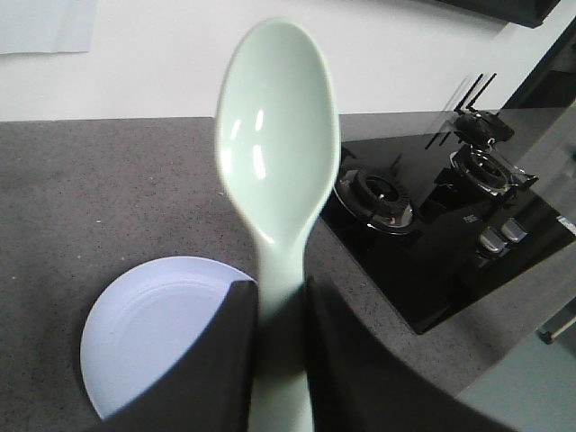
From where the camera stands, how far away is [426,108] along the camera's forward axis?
128.4cm

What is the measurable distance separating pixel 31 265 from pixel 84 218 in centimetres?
8.8

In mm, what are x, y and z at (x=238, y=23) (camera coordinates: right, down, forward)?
(-66, -270, 710)

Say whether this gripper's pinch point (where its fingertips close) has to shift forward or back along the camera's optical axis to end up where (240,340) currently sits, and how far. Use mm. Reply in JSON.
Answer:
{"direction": "back", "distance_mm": 35}

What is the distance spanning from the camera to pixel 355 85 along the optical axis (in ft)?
3.312

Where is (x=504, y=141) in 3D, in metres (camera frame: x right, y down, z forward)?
(0.679, -0.158, 1.367)

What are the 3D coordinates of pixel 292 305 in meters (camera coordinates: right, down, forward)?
(0.003, 0.027, 0.109)

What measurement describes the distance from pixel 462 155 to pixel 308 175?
3.467 feet

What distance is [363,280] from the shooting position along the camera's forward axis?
2.157ft

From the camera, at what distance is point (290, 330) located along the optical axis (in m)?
0.108

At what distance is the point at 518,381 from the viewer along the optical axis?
1842mm

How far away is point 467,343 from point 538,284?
11.44 inches

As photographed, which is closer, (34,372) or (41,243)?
(34,372)

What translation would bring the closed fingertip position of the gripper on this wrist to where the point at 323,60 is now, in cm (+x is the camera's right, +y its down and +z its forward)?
(1.3, -7.2, 2.0)

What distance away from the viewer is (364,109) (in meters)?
1.103

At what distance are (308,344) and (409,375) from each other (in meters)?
0.037

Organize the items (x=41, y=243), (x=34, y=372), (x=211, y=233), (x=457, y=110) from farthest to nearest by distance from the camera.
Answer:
(x=457, y=110) → (x=211, y=233) → (x=41, y=243) → (x=34, y=372)

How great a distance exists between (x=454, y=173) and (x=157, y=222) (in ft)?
2.414

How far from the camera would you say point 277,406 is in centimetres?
10.6

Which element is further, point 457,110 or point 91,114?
point 457,110

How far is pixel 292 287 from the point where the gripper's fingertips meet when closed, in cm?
1.2

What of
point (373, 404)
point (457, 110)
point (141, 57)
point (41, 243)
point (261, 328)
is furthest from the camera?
point (457, 110)

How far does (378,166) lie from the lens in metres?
0.921

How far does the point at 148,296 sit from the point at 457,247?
573mm

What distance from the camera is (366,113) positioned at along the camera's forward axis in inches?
44.06

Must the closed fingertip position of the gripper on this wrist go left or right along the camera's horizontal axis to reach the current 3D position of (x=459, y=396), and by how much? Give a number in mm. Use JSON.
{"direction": "right", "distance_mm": 231}

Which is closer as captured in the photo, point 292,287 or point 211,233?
point 292,287
